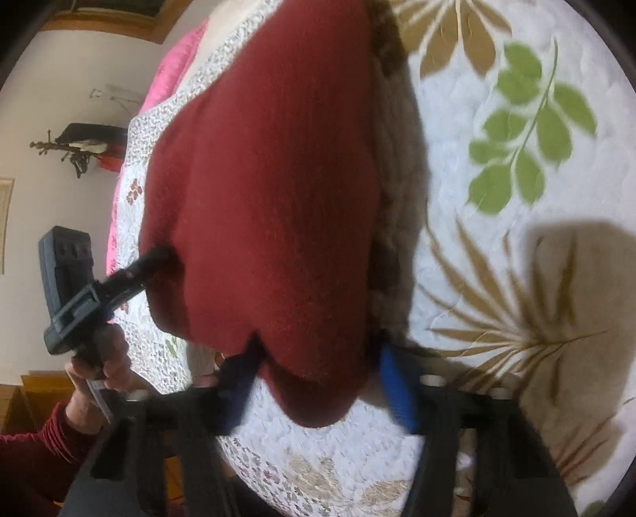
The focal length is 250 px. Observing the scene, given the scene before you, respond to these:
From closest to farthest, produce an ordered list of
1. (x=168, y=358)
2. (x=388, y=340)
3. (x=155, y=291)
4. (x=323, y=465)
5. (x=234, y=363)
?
1. (x=234, y=363)
2. (x=388, y=340)
3. (x=323, y=465)
4. (x=155, y=291)
5. (x=168, y=358)

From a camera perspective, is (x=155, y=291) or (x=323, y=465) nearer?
(x=323, y=465)

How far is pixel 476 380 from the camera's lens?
85 millimetres

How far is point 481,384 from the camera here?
0.083 metres

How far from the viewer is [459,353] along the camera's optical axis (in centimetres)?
9.1

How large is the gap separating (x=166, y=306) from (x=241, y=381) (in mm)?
138

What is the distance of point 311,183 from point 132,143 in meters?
0.794

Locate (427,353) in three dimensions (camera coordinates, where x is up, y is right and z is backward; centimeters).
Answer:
(-3.9, 5.2, -10.2)

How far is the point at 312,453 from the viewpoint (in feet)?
0.506

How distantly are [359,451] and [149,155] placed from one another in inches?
29.47

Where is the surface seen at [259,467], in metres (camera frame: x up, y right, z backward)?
(-0.222, -0.065, -0.203)

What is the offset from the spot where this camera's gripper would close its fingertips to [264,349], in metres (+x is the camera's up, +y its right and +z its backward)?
(0.000, -0.025, 0.023)

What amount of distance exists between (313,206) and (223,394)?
7.4cm

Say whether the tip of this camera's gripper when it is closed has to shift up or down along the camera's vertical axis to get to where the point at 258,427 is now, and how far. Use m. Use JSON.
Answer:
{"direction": "down", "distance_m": 0.113}

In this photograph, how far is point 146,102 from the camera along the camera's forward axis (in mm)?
528

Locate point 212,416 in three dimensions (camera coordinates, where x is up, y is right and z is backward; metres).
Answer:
(-0.047, -0.034, -0.063)

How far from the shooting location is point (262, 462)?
0.651 feet

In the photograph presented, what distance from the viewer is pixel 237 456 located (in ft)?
0.757

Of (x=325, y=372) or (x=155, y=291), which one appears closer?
(x=325, y=372)

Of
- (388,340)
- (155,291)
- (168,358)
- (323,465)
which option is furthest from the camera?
(168,358)

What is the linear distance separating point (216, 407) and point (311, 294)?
0.054 meters

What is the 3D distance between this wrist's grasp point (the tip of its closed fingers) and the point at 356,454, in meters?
0.092

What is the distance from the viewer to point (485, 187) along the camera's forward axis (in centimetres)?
7.7

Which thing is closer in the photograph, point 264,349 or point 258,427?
point 264,349

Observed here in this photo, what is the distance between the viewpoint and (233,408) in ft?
0.233

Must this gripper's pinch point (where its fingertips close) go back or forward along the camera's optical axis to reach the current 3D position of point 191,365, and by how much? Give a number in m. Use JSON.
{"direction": "forward", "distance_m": 0.176}

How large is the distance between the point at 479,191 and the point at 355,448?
0.537 feet
